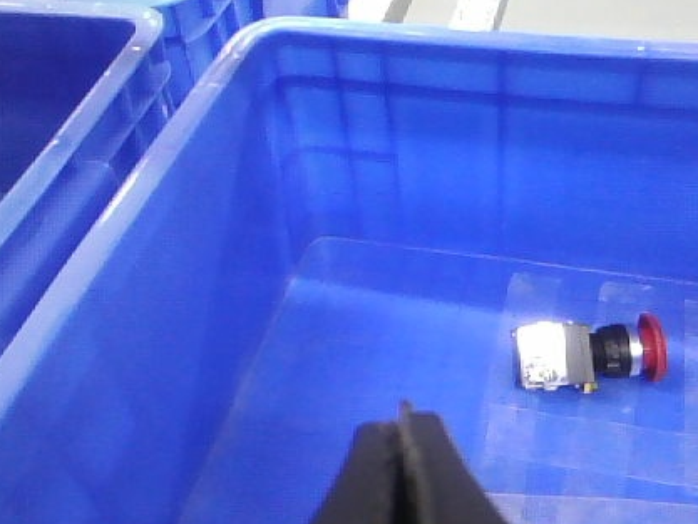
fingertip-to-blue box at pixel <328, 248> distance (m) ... 0.436
